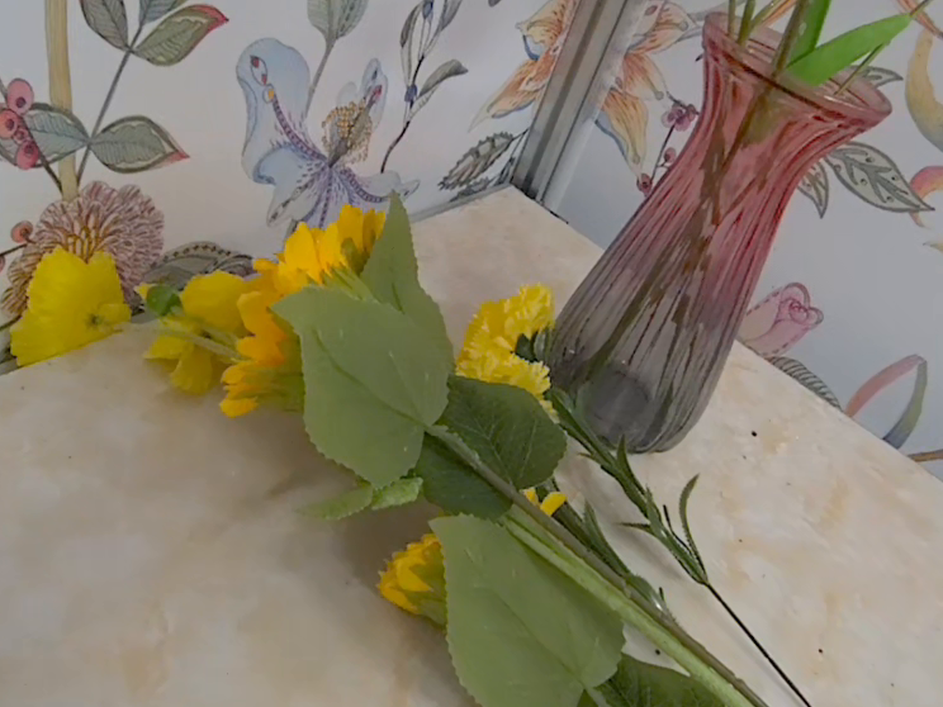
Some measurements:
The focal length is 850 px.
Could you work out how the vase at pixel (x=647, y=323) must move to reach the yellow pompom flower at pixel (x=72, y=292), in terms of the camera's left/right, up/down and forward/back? 294 millimeters left, 10 millimeters up and 62 millimeters back
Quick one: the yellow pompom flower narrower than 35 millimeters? no
